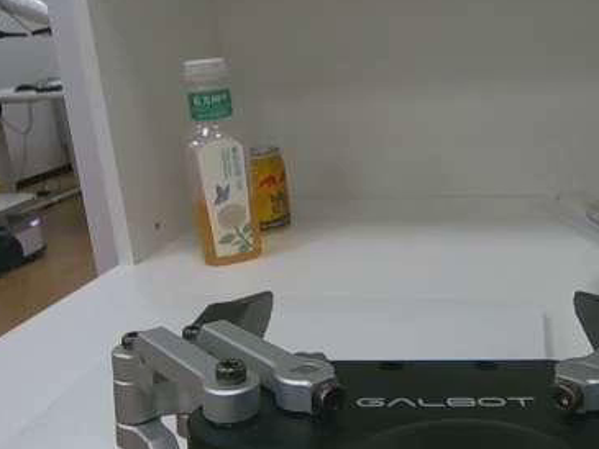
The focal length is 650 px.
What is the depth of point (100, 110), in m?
0.628
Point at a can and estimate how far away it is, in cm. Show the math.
Location: (266, 159)
Endpoints: (266, 146), (273, 227)
Size in the image = √((273 - 266)² + (227 - 146)²) = 81 px
Physical size ≈ 9.2 cm
Distance = focal length · physical size / size in the image = 650 · 9.2 / 81 = 73.8 cm
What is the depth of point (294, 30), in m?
0.813
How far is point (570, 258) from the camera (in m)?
0.592
